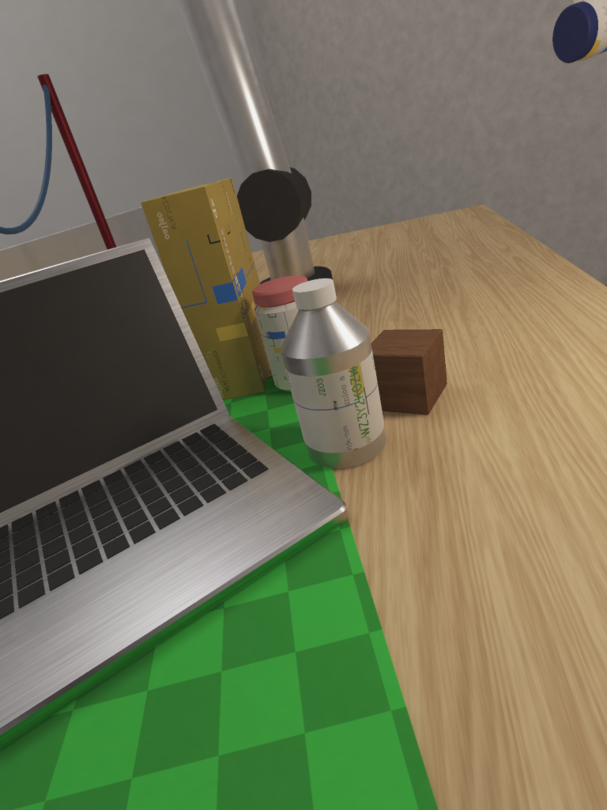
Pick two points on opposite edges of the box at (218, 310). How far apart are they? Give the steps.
True size ≈ 21.4 cm
Edges: (186, 189), (241, 396)
Size in pixels = √((241 - 186)² + (396 - 189)²) = 214 px
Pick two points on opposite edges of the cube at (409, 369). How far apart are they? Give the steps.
True size ≈ 8.0 cm
Edges: (406, 329), (413, 413)
Size in pixels = √((413 - 406)² + (413 - 329)²) = 84 px
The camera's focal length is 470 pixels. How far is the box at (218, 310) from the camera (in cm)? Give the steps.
Depth = focal length × true size / size in pixels = 470 × 21.4 / 214 = 47.0 cm
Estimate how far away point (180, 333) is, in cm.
45.3
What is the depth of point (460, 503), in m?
0.313
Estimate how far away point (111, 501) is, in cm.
38.1
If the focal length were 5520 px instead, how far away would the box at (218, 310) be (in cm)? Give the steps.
Depth = focal length × true size / size in pixels = 5520 × 21.4 / 214 = 552.0 cm
